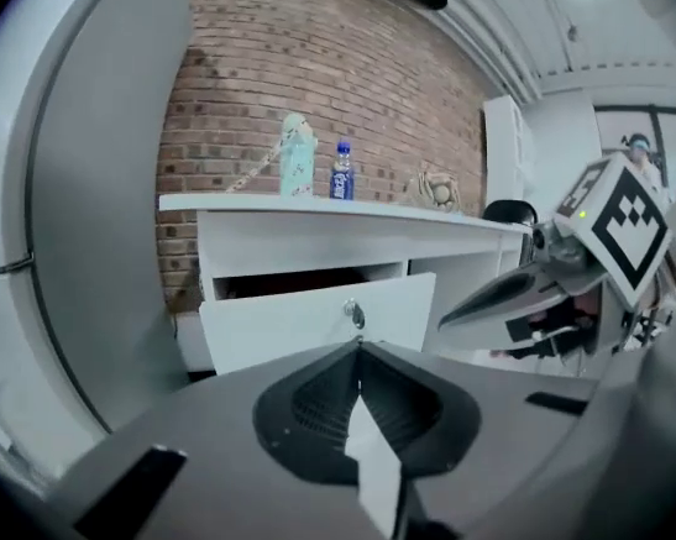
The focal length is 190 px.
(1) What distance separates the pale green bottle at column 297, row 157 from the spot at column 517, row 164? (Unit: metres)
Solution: 1.687 metres
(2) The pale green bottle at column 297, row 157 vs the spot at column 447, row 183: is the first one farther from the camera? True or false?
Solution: true
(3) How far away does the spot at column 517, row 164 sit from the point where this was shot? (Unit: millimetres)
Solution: 950 millimetres
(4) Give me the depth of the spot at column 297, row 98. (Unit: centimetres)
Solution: 59.1 centimetres
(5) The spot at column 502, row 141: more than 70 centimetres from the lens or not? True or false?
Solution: true
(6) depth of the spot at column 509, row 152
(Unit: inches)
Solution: 37.5 inches
